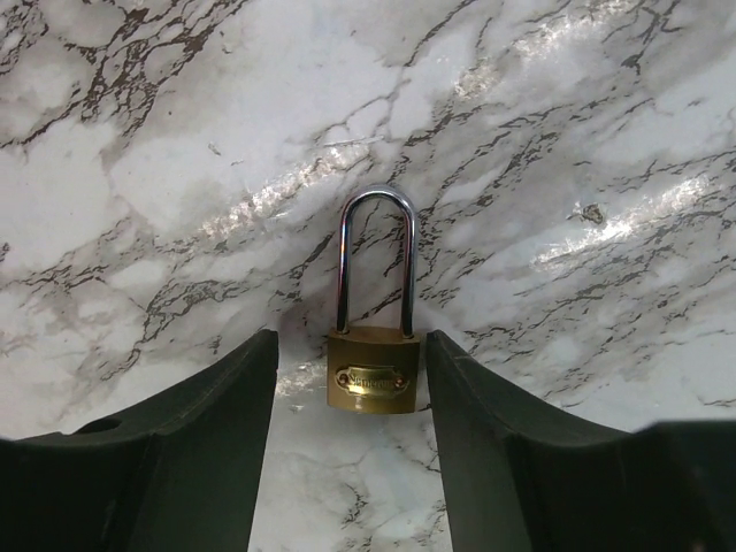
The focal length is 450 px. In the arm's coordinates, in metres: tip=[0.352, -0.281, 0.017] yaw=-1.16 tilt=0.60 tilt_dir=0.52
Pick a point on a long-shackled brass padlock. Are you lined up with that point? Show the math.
Long-shackled brass padlock: pixel (372, 378)
Going straight down, the gripper lands at: (351, 338)
Error right in the picture: about 0.006 m
Error up in the picture: about -0.013 m
Picture right, in the arm's axes = (cos(yaw), sin(yaw)) = (cos(-1.16), sin(-1.16)) = (0.399, -0.917)
Picture up, in the arm's axes = (-sin(yaw), cos(yaw)) = (0.917, 0.399)
Move = error right * picture right + error up * picture up = 0.006 * (0.399, -0.917) + (-0.013) * (0.917, 0.399) = (-0.010, -0.011) m
Goal = tip + move = (0.352, -0.281) + (-0.010, -0.011) = (0.342, -0.292) m
Length of the move = sqrt((-0.010)^2 + (-0.011)^2) = 0.015 m
Lined up (within 0.02 m)? 0.015 < 0.02, so yes
